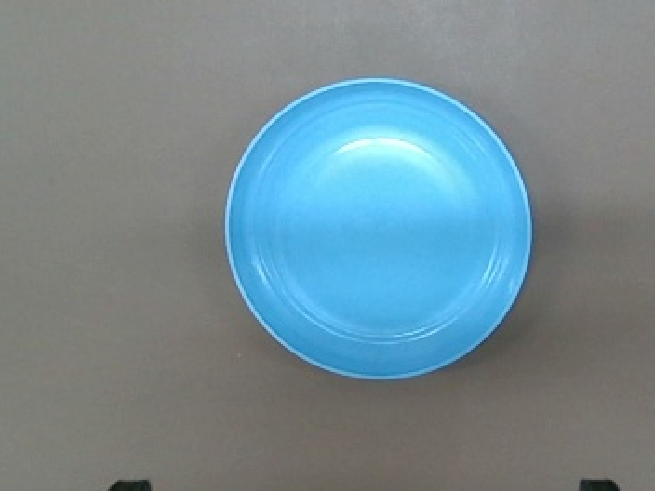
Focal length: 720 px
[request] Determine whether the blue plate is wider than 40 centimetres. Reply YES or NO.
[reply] NO
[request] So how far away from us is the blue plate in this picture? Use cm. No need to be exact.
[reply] 48
